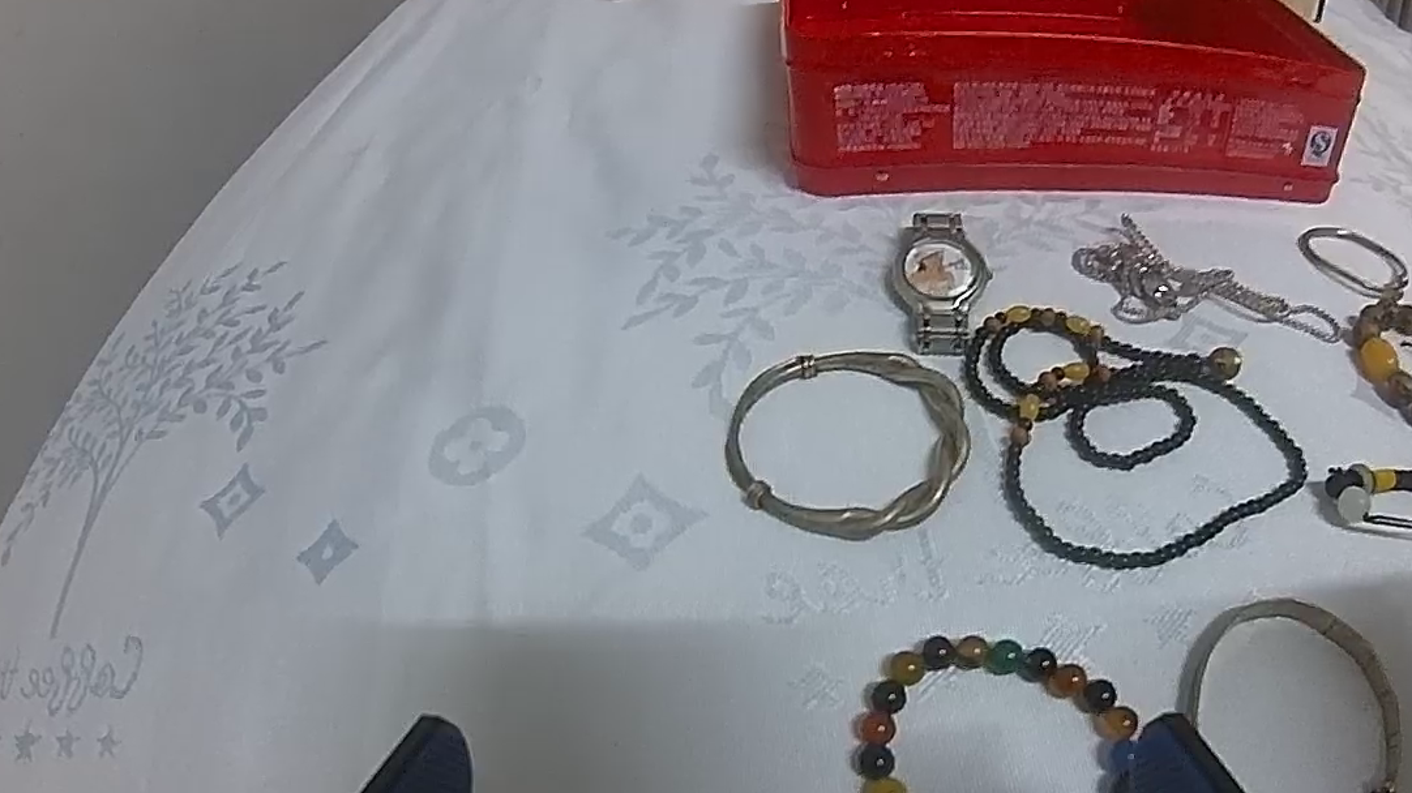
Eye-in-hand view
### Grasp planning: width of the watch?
2.9 cm

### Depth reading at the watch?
25.2 cm

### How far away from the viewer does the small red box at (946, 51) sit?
24.9 cm

